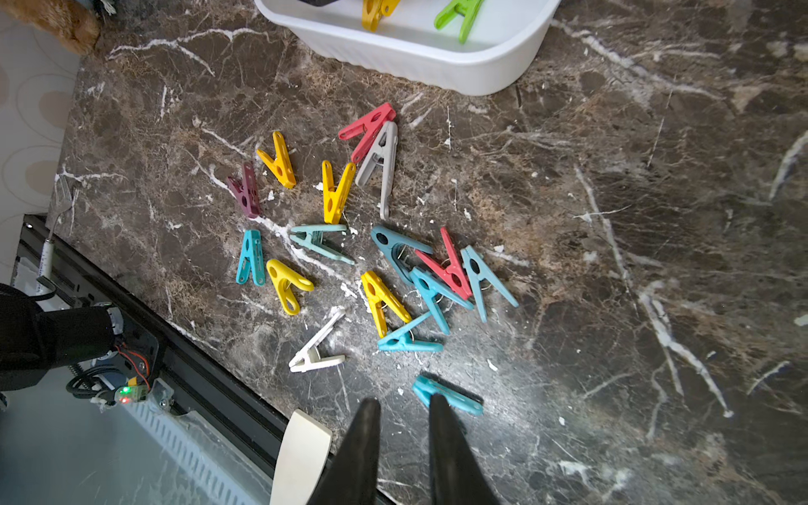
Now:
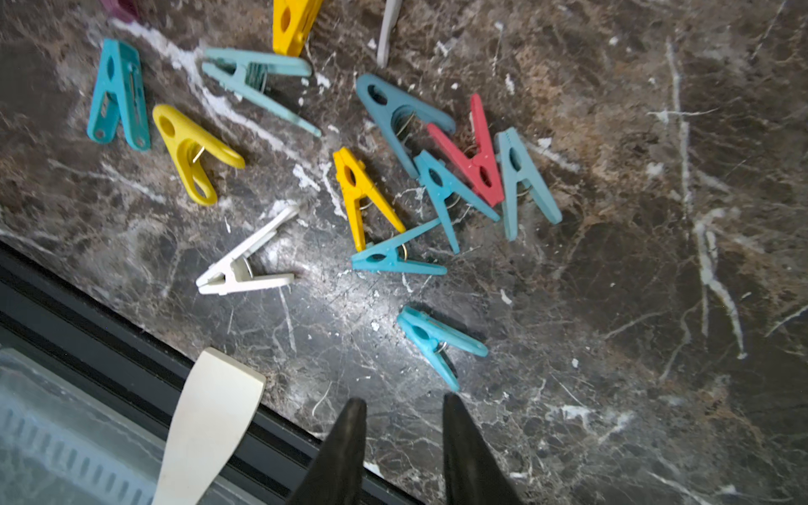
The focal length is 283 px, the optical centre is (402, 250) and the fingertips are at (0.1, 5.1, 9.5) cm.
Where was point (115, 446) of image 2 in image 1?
[245, 481]
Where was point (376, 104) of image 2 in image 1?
[382, 244]
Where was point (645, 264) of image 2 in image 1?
[603, 332]
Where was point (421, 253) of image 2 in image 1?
[425, 335]
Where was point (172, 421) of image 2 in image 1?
[276, 464]
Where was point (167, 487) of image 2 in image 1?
out of view
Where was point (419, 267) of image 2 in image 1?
[423, 346]
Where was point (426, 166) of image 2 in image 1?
[417, 277]
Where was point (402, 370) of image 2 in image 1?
[424, 427]
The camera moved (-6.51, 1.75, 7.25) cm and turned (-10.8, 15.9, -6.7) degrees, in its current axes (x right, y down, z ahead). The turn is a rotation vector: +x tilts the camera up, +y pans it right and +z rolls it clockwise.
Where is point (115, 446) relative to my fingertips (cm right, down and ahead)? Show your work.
Same point in image 1: (245, 481)
Lens distortion: small, but non-square pixels can throw off triangulation
Depth by eye ≈ 20.0 cm
Right of the camera ≈ -20.3 cm
Down from the camera ≈ 12.9 cm
From the fingertips = (right, down, depth) - fingertips = (-20.3, 12.9, 20.0) - (0.1, 5.1, 9.5) = (-20.4, 7.8, 10.5) cm
If I closed now, would that point be between the fingertips? no
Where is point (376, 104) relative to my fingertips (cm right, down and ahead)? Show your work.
Same point in image 1: (382, 244)
Lens distortion: small, but non-square pixels can throw off triangulation
Depth by eye ≈ 15.0 cm
Right of the camera ≈ -1.4 cm
Down from the camera ≈ -7.2 cm
From the fingertips = (right, down, depth) - fingertips = (-1.4, -7.2, 15.0) - (0.1, 5.1, 9.5) = (-1.5, -12.3, 5.5) cm
If I closed now, would that point be between the fingertips? no
